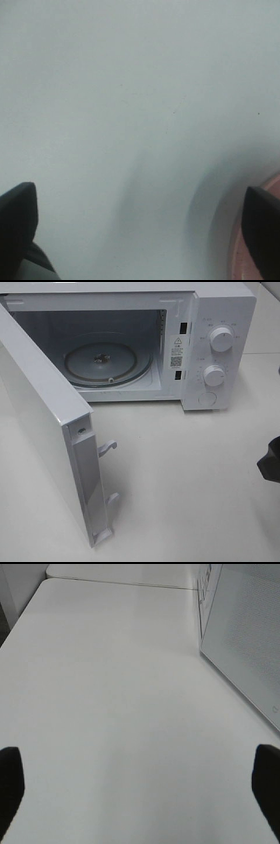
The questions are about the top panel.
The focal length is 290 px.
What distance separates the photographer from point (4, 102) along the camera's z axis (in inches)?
10.72

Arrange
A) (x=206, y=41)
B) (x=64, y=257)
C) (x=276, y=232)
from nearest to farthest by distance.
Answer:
(x=276, y=232) → (x=64, y=257) → (x=206, y=41)

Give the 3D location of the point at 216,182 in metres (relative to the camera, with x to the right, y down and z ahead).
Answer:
(0.073, 0.041, 0.282)

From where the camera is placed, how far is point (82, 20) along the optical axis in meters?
0.287

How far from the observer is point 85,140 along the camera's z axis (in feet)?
0.902

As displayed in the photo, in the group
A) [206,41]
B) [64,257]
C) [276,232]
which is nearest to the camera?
[276,232]

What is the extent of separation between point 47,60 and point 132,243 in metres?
0.188

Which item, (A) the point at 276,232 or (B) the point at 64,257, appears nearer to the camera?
(A) the point at 276,232

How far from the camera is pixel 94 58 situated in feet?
0.931

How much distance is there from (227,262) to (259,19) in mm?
245

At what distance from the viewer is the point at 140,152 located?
27.8 cm

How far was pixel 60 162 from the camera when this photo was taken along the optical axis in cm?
27.1

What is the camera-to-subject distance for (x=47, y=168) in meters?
0.269

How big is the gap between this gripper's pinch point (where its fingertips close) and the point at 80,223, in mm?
162

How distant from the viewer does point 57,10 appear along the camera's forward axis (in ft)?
0.936

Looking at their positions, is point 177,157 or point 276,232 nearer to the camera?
point 276,232

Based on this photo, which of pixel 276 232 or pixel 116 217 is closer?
pixel 276 232

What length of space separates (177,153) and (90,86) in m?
0.106

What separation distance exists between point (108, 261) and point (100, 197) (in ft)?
0.179

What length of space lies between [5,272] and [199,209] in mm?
208

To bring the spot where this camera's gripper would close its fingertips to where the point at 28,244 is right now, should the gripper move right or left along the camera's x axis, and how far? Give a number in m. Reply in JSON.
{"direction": "left", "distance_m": 0.044}

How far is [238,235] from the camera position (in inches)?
10.55

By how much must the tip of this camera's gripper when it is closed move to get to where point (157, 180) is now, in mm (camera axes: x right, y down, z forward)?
(14, 11, 155)

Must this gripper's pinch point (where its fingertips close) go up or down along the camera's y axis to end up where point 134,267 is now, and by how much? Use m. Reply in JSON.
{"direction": "down", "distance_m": 0.087}

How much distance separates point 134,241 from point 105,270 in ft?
0.116

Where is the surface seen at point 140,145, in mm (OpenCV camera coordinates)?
(0, 5, 279)

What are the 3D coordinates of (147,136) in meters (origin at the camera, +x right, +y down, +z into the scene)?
(0.008, -0.003, 0.280)
